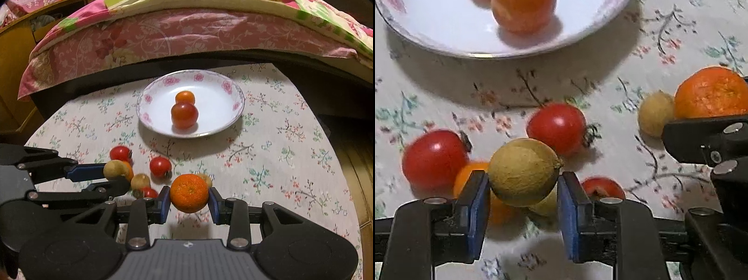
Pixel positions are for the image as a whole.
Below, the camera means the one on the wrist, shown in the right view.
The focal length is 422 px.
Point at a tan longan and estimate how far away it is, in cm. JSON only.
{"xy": [522, 171], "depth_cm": 14.2}
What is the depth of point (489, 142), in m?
0.233
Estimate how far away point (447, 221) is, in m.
0.107
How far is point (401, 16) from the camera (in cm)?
26.5
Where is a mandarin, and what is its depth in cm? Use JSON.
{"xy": [715, 93], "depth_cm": 15.8}
